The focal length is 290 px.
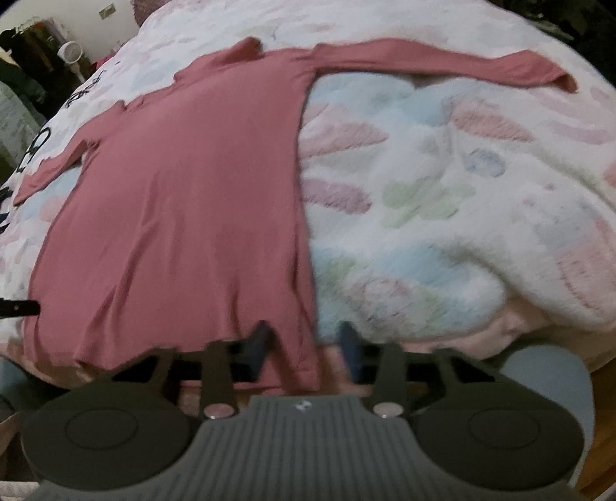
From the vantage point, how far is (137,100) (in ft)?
1.43

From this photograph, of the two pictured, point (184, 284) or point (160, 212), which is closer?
point (184, 284)

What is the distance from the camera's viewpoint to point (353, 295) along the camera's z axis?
0.16 m

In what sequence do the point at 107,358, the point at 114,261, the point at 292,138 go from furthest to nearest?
1. the point at 292,138
2. the point at 114,261
3. the point at 107,358

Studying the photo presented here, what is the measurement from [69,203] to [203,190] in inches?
9.46

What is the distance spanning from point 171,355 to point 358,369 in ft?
0.20

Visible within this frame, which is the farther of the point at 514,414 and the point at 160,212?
the point at 160,212

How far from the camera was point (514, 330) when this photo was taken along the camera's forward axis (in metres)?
0.14

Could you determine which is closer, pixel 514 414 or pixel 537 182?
pixel 514 414

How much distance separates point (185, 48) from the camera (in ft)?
1.89

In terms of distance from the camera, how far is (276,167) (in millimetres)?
231

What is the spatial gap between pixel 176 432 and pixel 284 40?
0.59m

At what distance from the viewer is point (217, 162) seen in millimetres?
249

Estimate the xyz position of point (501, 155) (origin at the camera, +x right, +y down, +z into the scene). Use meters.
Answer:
(0.178, -0.095, 0.205)

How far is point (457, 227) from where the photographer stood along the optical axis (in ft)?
0.51

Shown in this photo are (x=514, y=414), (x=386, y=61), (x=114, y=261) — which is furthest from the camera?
(x=386, y=61)

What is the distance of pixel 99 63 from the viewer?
1530 millimetres

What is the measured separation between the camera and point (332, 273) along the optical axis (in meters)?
0.17

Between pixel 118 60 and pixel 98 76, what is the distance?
0.409 feet

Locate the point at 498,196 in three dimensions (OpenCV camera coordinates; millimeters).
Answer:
(135, -44, 164)

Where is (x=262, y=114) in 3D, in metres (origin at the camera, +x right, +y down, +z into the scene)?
(-0.046, -0.158, 0.281)

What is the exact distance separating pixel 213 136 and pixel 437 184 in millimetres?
224

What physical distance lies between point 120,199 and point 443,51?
19.66 inches
